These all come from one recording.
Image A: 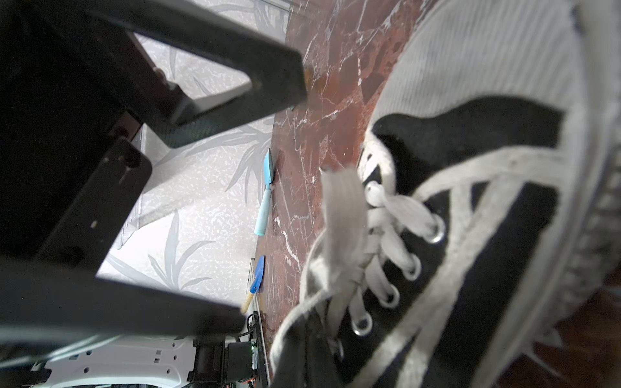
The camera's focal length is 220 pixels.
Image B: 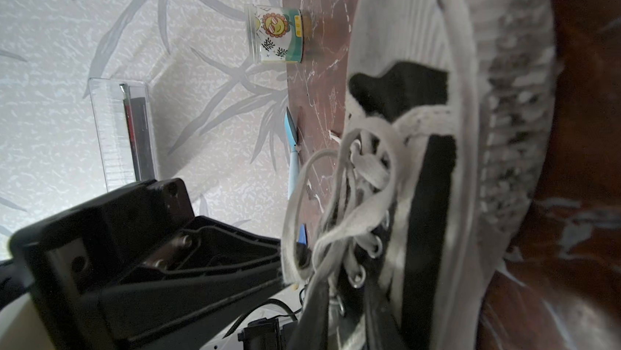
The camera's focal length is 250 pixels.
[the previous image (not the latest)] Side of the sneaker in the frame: right.
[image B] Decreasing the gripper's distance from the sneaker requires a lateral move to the right.
